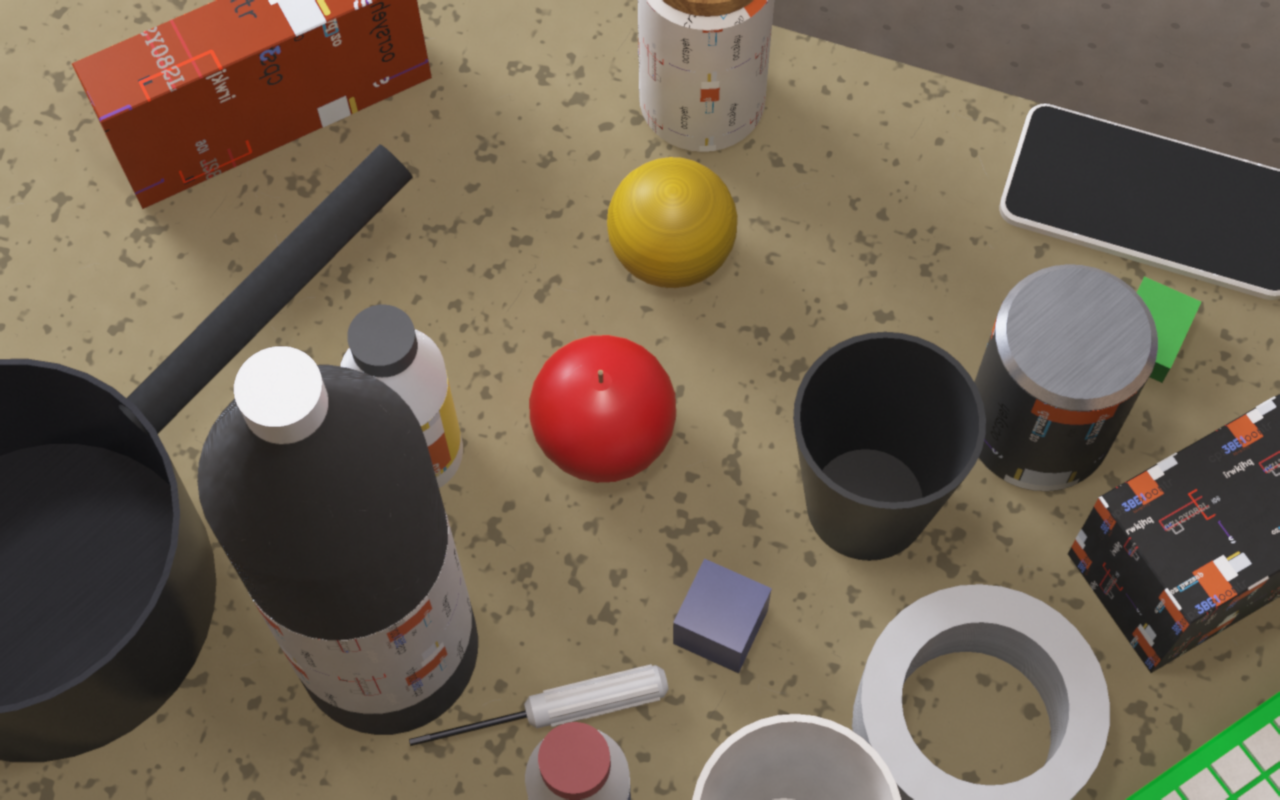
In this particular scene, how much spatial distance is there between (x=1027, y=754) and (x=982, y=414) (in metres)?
0.170

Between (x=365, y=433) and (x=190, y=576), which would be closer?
(x=365, y=433)

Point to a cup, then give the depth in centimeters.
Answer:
[884,440], 101.3 centimeters

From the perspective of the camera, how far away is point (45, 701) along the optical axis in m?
0.884

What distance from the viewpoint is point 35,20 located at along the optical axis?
1135 millimetres

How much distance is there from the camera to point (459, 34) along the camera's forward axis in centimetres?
112.9

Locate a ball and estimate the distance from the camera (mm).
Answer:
[672,222], 1009 mm

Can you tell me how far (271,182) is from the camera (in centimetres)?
109.2

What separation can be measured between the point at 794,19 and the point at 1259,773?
82.5cm

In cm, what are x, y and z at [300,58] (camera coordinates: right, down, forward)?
(-17.3, -17.4, 104.2)

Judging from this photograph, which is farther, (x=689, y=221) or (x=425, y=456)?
(x=689, y=221)

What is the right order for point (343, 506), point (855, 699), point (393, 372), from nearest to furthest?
point (343, 506), point (393, 372), point (855, 699)

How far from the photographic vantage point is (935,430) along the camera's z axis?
975 millimetres

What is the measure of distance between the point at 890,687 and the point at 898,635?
0.082 feet

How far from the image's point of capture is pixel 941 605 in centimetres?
94.5

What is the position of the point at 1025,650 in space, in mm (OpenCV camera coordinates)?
(180, 117, 955)

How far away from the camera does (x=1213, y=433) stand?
3.093 feet

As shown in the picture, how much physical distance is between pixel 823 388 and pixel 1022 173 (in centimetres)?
21.0

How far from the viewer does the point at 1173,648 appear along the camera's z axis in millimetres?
946
